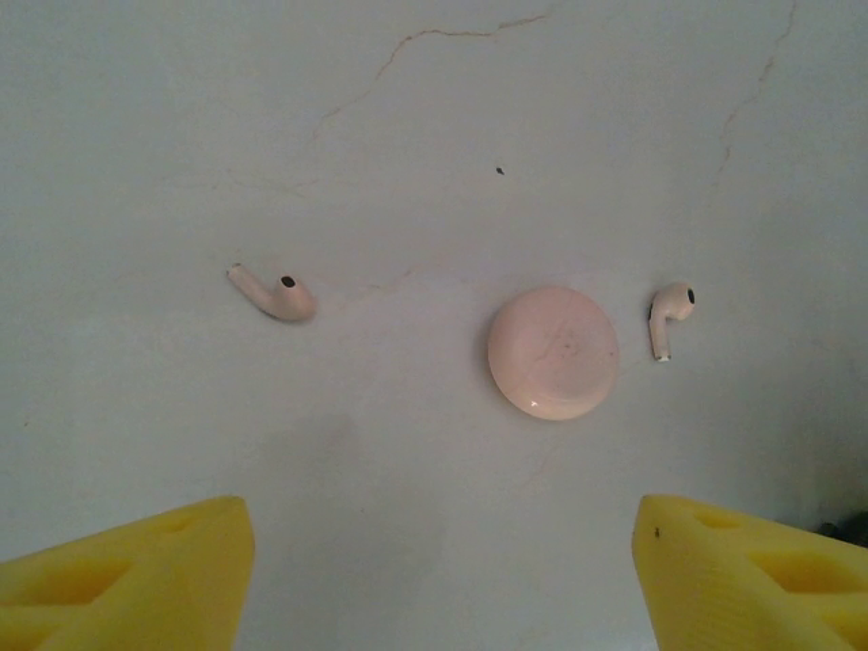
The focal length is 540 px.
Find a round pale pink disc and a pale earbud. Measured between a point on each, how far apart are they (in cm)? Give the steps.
Round pale pink disc: pixel (552, 345), depth ≈ 18.9 cm
Pale earbud: pixel (673, 301), depth ≈ 21.5 cm
Gap in the image plane ≈ 5.7 cm
Depth gap = 21.5 - 18.9 = 2.6 cm
Total distance = √(gap in the image plane² + depth gap²) = √(5.7² + 2.6²) = 6.3 cm
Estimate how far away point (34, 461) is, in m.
0.163
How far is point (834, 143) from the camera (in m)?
0.269
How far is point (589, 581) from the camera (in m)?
0.194
